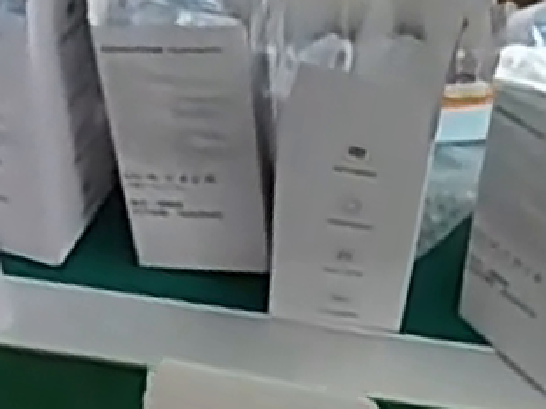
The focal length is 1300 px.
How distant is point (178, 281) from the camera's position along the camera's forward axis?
714 millimetres

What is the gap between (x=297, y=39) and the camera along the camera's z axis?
0.620 metres

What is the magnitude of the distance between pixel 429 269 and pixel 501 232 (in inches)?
2.83

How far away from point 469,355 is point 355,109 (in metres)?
0.185

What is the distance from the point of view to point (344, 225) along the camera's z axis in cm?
62.9

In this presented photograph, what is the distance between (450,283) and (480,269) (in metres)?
0.036

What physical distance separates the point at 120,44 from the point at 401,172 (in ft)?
0.467

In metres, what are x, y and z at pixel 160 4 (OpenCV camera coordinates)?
(-0.051, -0.091, 0.602)

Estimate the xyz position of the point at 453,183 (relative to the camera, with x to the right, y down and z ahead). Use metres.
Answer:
(0.101, -0.012, 0.721)

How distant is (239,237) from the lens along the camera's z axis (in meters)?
0.684

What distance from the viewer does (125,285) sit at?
719 millimetres

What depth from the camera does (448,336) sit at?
699mm

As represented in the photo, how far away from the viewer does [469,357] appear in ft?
2.249

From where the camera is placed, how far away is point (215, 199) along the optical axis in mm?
676

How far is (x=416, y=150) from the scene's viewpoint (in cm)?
56.9

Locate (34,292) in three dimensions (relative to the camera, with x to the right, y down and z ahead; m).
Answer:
(-0.118, 0.044, 0.665)

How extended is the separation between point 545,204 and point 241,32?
16.3 cm

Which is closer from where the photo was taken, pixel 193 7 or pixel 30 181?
pixel 193 7

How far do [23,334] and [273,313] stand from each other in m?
0.127

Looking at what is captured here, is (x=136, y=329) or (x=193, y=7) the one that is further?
(x=136, y=329)
